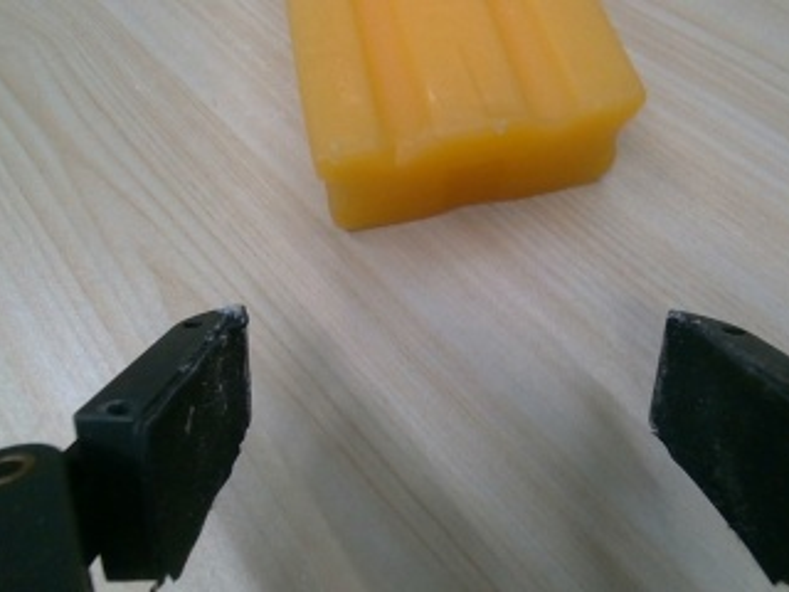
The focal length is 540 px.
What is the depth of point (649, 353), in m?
0.122
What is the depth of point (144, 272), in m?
0.137
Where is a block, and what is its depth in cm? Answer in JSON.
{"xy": [464, 99], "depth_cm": 11.4}
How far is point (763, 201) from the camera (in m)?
0.135
